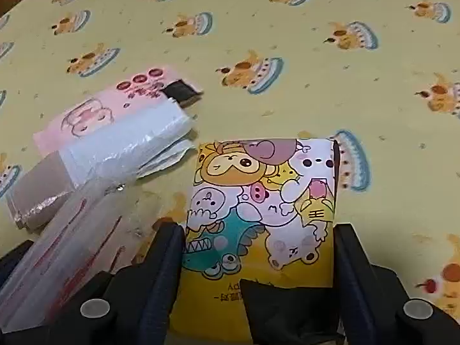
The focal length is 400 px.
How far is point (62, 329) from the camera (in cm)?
6.7
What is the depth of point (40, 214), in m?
0.153
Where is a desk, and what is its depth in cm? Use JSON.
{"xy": [387, 15], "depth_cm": 27.9}
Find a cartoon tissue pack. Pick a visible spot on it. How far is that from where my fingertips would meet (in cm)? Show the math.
Where the fingertips would meet: pixel (258, 244), depth ~ 12.9 cm
Cartoon tissue pack: pixel (259, 207), depth ~ 11.9 cm
Ahead = object depth - fingertip depth = 11.9 - 12.9 = -1.0 cm
Right of the fingertips ~ 0.0 cm
Down from the fingertips ~ -1.5 cm
Straight-line distance = sqrt(ahead**2 + right**2 + down**2) = sqrt((-1.0)**2 + 0.0**2 + (-1.5)**2) = 1.8 cm
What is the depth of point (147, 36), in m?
0.278
